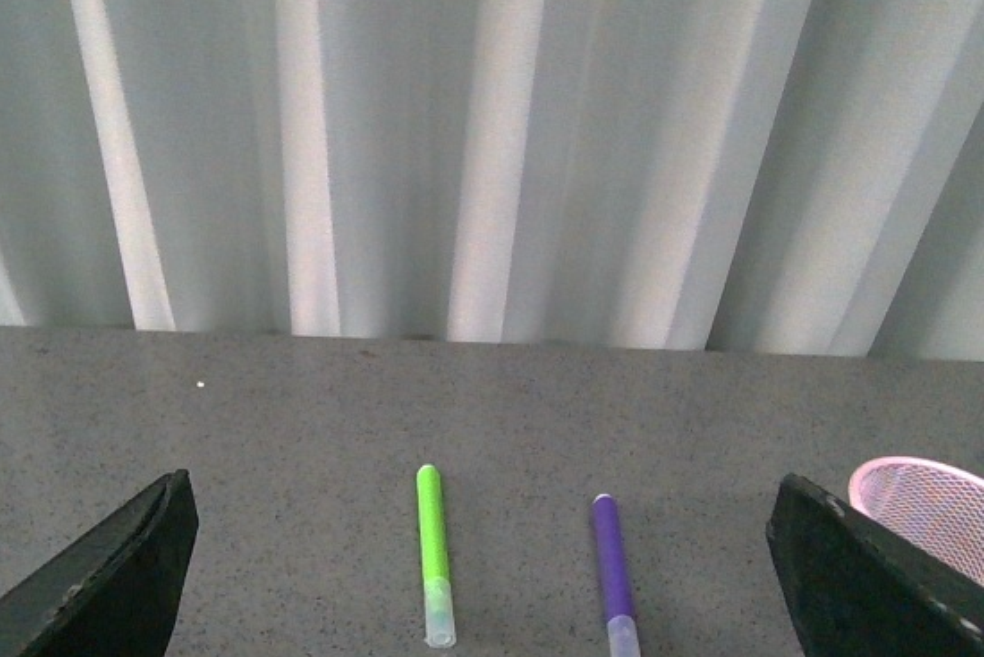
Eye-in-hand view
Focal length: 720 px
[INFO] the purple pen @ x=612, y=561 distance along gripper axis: 23.5 cm
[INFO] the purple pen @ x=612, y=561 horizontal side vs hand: right
